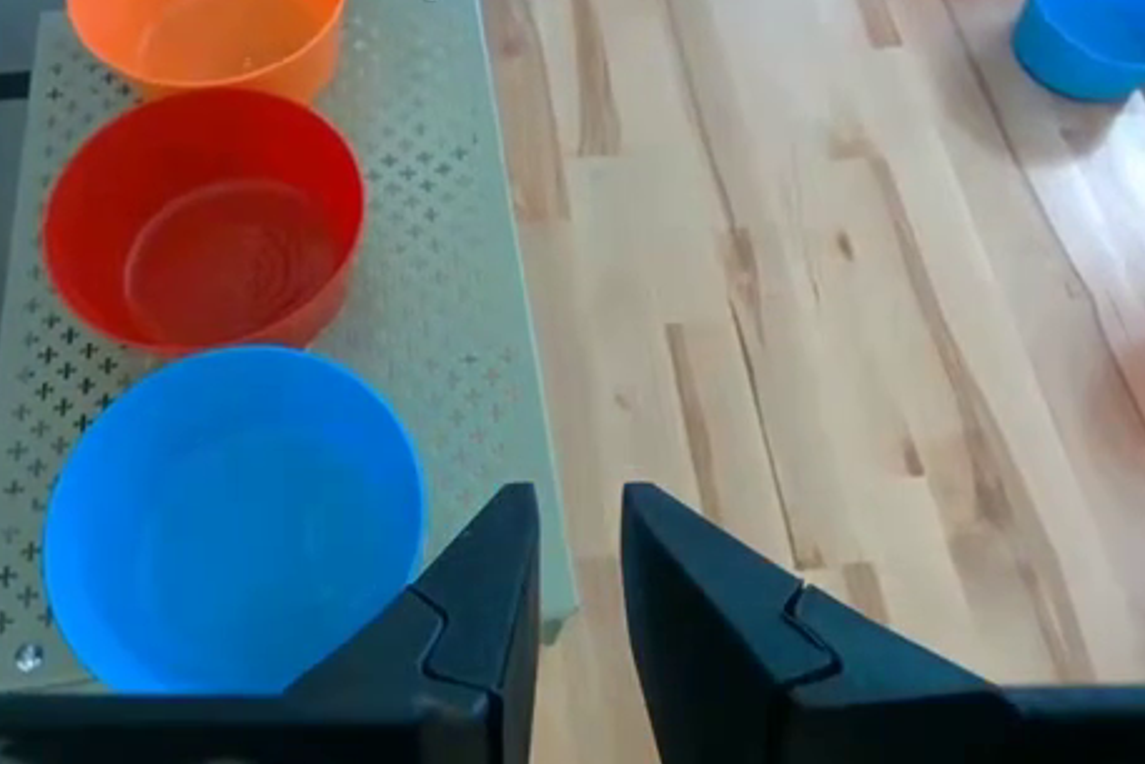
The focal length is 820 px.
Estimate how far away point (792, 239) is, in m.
0.524
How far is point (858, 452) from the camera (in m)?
0.467
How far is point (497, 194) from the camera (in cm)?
36.5
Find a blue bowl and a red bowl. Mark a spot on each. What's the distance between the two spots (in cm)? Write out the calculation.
Blue bowl: pixel (236, 502), depth: about 29.1 cm
Red bowl: pixel (204, 216), depth: about 34.5 cm
Offset in the image plane: about 11.8 cm
Depth offset = 34.5 - 29.1 = 5.4 cm
Straight-line distance = sqrt(offset in the image plane^2 + depth offset^2) = sqrt(11.8^2 + 5.4^2) = 13.0 cm
